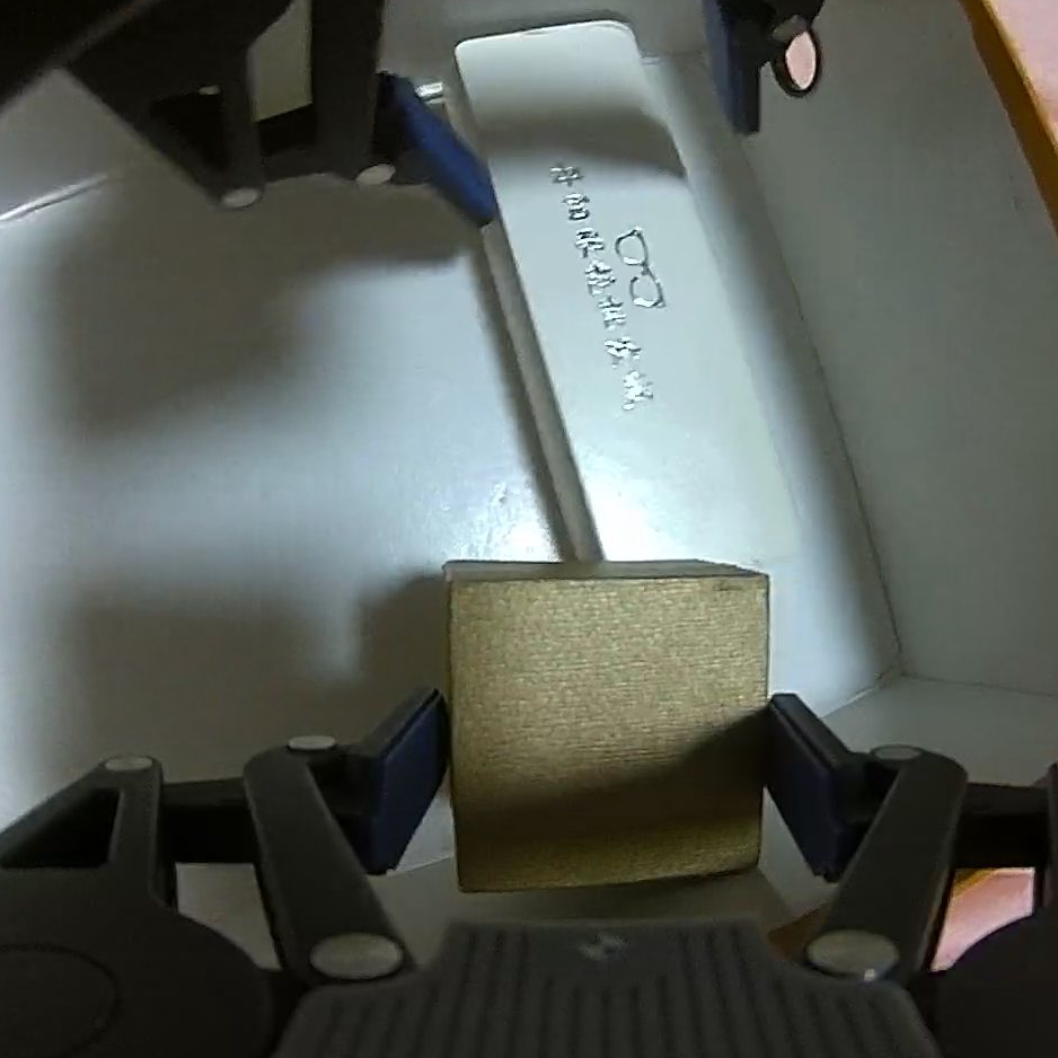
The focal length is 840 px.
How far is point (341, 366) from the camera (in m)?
0.211
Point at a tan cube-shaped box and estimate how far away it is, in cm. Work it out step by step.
Pixel: (611, 686)
Opposite edges: (452, 727), (759, 725)
Size in the image = √((759 - 452)² + (727 - 725)²) = 307 px
Actual size ≈ 4.6 cm
Distance = focal length × actual size / size in the image = 840 × 4.6 / 307 = 12.6 cm
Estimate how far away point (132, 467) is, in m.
0.196
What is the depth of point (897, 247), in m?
0.193
